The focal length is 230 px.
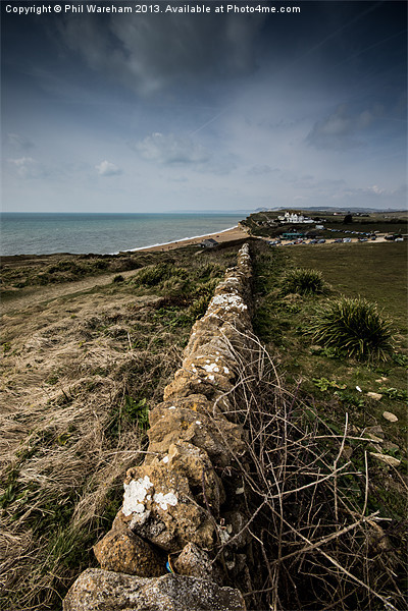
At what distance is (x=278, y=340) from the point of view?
4.61 metres

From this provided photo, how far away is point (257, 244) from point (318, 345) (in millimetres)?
17784

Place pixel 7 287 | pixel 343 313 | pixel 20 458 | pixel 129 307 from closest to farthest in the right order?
1. pixel 20 458
2. pixel 343 313
3. pixel 129 307
4. pixel 7 287

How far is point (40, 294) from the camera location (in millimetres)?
11414

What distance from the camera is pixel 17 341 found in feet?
18.0

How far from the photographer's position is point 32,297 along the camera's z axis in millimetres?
10930

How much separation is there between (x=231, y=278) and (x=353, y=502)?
218 inches

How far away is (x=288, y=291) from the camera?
24.0ft

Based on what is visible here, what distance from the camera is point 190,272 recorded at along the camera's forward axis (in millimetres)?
11625

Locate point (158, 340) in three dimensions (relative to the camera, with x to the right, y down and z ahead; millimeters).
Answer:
(-953, 739, 4793)

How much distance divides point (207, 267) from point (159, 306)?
5236mm

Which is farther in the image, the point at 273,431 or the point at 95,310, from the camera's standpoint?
the point at 95,310

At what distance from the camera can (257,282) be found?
30.0 feet

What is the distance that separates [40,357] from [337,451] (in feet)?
15.8

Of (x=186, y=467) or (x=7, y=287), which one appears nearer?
(x=186, y=467)

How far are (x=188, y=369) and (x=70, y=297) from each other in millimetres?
8814

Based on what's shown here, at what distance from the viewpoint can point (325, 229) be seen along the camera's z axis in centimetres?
5253

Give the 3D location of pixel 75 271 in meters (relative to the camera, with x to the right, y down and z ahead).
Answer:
(-8.74, -2.33, 15.59)

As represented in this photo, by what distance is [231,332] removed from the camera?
138 inches

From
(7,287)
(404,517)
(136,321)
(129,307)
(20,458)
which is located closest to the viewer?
(404,517)

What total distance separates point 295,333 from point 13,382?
17.1 ft

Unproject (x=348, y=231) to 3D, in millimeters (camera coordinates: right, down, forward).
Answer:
(28841, -14777, 45625)

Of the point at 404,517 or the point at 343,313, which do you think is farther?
the point at 343,313
